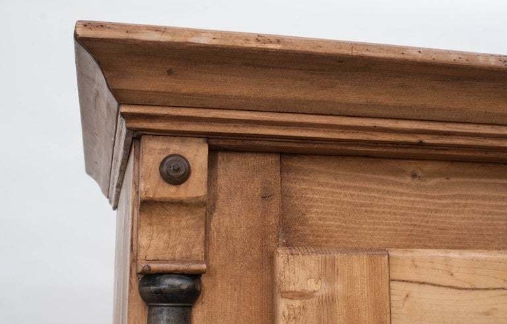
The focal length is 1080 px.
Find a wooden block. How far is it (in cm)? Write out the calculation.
Location: (171, 208)
Edge pixels: (170, 270), (174, 137)
Apparent size = √((174 − 170)² + (270 − 137)²) = 133 px
Physical size ≈ 12.5 cm
Depth = focal length × physical size / apparent size = 1080 × 12.5 / 133 = 101.5 cm
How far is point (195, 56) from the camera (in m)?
0.965
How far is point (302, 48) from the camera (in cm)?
96.8
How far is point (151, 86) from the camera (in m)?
0.982
